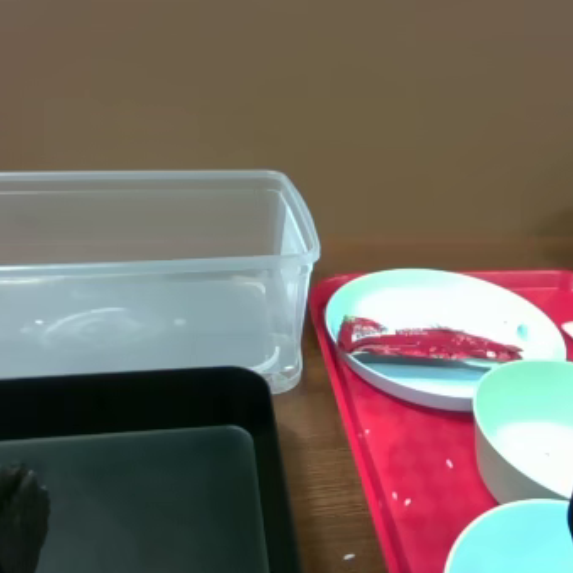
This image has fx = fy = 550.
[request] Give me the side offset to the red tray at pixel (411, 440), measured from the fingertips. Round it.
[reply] The left/right displacement of the red tray at pixel (411, 440) relative to the tool tip is 7 cm right.
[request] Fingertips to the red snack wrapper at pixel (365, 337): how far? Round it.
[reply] The straight-line distance between the gripper tips and the red snack wrapper at pixel (365, 337) is 31 cm.
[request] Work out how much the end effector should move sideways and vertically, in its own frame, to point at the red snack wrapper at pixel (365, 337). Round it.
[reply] The sideways and vertical offset from the gripper's axis to the red snack wrapper at pixel (365, 337) is 4 cm right and 13 cm down.
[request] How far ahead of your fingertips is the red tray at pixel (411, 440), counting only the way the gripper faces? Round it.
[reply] The forward distance from the fingertips along the gripper's axis to the red tray at pixel (411, 440) is 20 cm.
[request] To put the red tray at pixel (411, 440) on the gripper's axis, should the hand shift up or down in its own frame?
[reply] In the gripper frame, the vertical direction toward the red tray at pixel (411, 440) is down.
